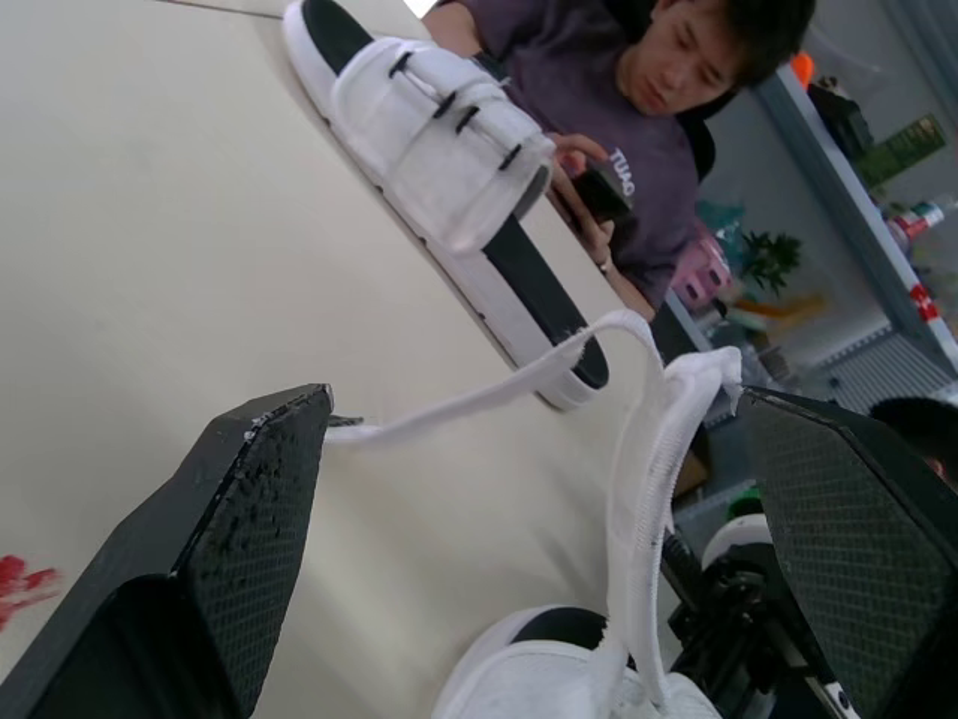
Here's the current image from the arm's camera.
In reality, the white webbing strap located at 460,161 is 0.104m wide.
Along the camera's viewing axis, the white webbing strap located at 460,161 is 0.291m out.
